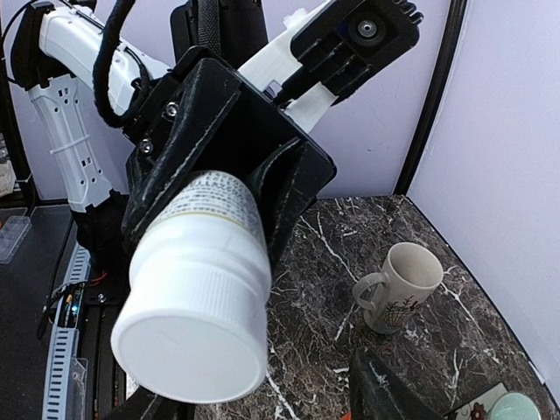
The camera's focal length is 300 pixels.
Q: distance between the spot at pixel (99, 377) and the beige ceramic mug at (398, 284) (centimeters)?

~44cm

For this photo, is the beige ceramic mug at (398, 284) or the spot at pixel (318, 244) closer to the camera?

The beige ceramic mug at (398, 284)

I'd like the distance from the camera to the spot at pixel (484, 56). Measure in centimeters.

~51cm

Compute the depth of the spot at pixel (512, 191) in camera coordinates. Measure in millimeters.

~489mm

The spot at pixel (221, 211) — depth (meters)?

~0.07m

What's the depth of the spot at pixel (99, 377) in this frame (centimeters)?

~33cm

